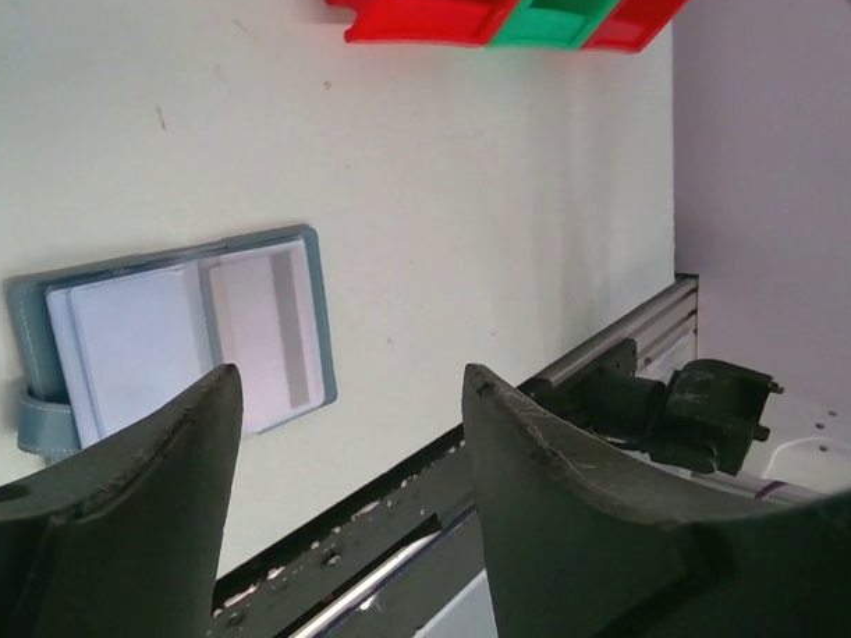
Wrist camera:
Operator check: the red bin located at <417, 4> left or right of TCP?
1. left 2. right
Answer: 2
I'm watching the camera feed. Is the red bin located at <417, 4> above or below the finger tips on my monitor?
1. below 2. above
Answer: 2
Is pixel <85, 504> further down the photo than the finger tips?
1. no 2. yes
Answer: 2
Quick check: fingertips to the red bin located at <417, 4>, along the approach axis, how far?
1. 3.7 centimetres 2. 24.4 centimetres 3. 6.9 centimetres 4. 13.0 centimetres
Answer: 2
